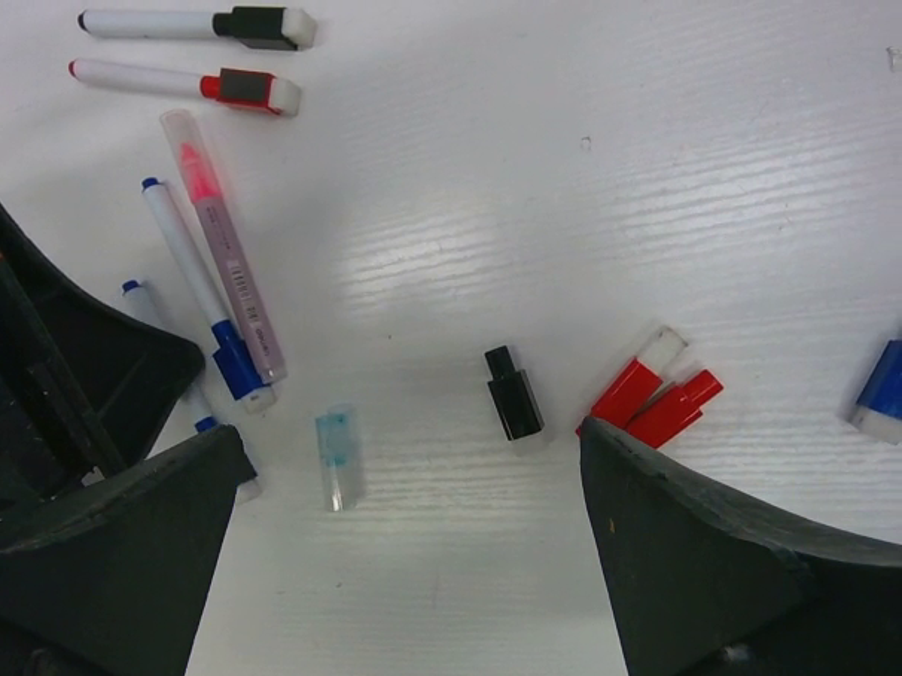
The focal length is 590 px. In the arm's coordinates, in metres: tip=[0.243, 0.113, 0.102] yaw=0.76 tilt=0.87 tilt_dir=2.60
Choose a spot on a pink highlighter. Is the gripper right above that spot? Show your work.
Pink highlighter: at (179, 125)
Going straight down, the gripper lands at: (479, 402)
Gap right in the picture ≈ -0.125 m
Gap up in the picture ≈ 0.114 m
Picture right, in the arm's axes = (cos(yaw), sin(yaw)) = (cos(0.76), sin(0.76)) = (0.725, 0.689)
Picture up, in the arm's axes = (-sin(yaw), cos(yaw)) = (-0.689, 0.725)
Move = gap right × picture right + gap up × picture up = -0.125 × (0.725, 0.689) + 0.114 × (-0.689, 0.725) = (-0.169, -0.003) m
New position = tip + move = (0.243, 0.113) + (-0.169, -0.003) = (0.074, 0.110) m
Length of the move = √((-0.169)² + (-0.003)²) = 0.169 m
Lined up (within 0.02 m)? 0.169 ≥ 0.02, so no
